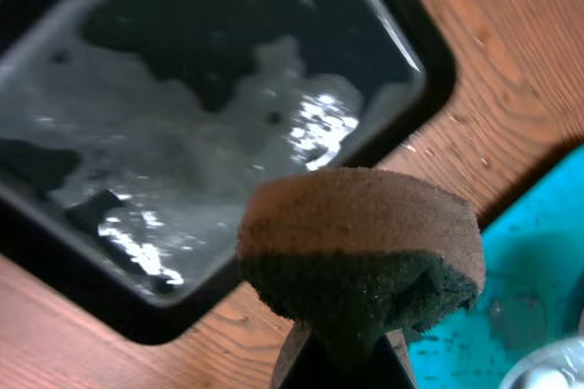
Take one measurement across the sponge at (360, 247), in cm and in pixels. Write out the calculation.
Real span ≈ 4.1 cm
Opposite edges: (318, 170), (403, 326)
Apparent span = √((403 - 318)² + (326 - 170)²) = 178 px
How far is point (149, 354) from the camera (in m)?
0.286
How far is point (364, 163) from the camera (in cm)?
26.2
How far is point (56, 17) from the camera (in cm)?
20.2
